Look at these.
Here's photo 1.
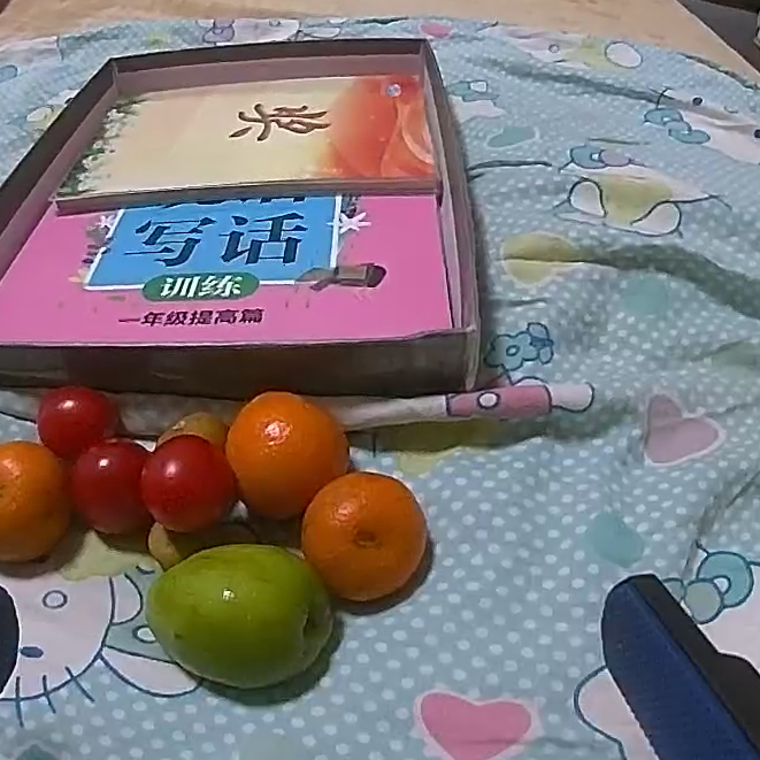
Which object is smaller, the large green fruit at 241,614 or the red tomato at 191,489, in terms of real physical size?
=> The red tomato.
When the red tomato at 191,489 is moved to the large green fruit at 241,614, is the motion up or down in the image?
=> Down.
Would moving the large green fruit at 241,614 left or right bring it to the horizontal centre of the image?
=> Right.
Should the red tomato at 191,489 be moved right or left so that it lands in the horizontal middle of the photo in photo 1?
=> Right.
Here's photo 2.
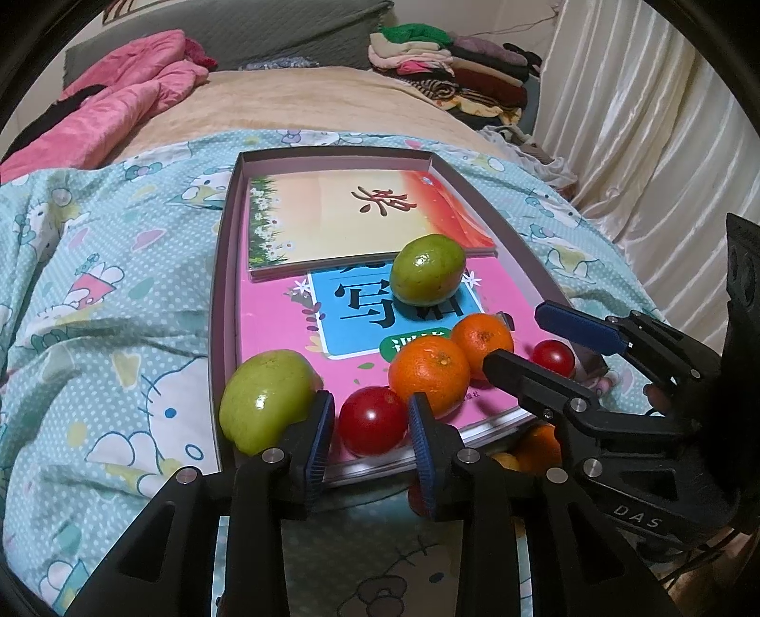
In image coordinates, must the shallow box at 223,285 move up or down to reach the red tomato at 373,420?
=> Down.
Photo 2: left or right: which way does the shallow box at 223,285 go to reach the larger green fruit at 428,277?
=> Right.
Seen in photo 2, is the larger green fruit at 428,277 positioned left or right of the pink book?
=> Right.
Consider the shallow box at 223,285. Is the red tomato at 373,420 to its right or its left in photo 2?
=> Right.
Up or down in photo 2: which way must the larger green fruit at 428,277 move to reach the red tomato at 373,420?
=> Down.
